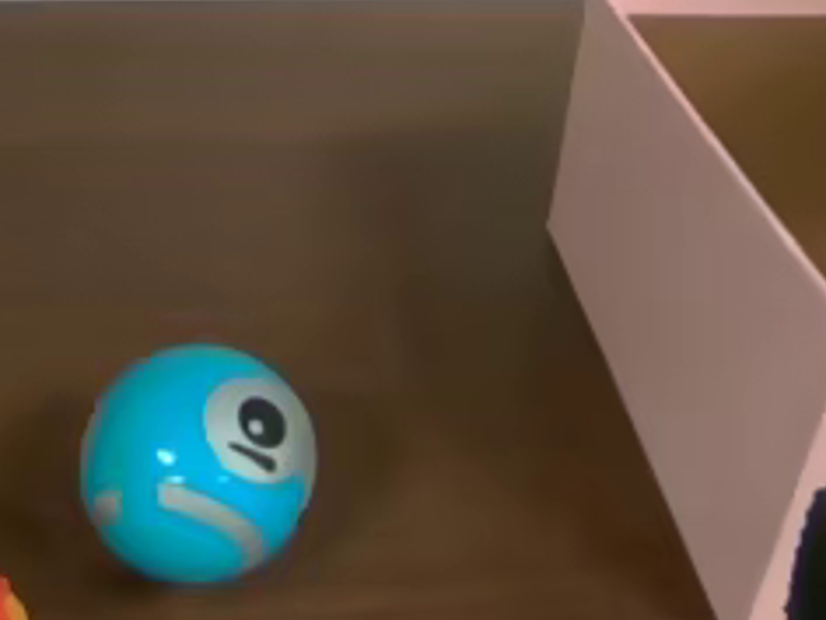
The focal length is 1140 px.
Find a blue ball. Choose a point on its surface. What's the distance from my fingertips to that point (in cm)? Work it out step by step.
Where the fingertips would meet: at (253, 551), depth: about 9.5 cm
Blue ball: at (197, 439), depth: about 26.1 cm
Ahead = object depth - fingertip depth = 26.1 - 9.5 = 16.6 cm
Right of the fingertips: about -1.5 cm
Down from the fingertips: about 3.3 cm
Distance = sqrt(ahead^2 + right^2 + down^2) = sqrt(16.6^2 + (-1.5)^2 + 3.3^2) = 17.0 cm
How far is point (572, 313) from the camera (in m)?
0.390
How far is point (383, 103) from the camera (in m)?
0.521
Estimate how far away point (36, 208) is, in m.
0.442
